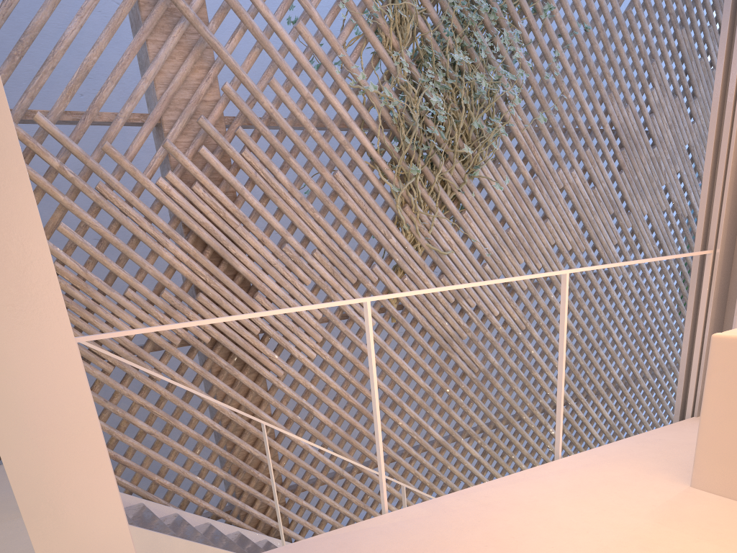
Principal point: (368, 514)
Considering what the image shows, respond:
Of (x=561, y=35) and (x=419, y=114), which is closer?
(x=419, y=114)

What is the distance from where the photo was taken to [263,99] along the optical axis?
2259 mm

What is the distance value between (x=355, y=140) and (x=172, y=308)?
2456mm

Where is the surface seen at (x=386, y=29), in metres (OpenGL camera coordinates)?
(0.07, 2.01, -2.46)

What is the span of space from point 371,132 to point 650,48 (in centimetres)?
204

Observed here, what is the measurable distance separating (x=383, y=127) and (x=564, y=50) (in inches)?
48.6

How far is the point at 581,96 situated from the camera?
318 centimetres

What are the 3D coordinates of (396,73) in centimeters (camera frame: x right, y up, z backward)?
(12, 189, -254)

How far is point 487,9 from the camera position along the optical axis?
2.59 m

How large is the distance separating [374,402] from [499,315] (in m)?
2.35

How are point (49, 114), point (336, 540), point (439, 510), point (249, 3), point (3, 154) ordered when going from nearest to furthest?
point (3, 154) < point (336, 540) < point (439, 510) < point (49, 114) < point (249, 3)

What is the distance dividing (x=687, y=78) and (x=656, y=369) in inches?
114

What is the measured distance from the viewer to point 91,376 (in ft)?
11.9

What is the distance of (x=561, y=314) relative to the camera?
1510mm

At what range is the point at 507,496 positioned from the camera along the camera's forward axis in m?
1.44

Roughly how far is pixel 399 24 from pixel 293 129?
714 mm

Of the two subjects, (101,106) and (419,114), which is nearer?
(101,106)

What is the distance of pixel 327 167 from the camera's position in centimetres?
254

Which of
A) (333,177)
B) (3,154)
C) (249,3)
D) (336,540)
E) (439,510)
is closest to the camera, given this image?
(3,154)

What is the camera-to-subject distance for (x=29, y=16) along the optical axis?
117 inches

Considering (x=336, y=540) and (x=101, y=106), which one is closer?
(x=336, y=540)

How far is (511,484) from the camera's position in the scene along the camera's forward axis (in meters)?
1.50

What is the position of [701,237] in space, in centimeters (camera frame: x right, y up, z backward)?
(96, 80, -171)
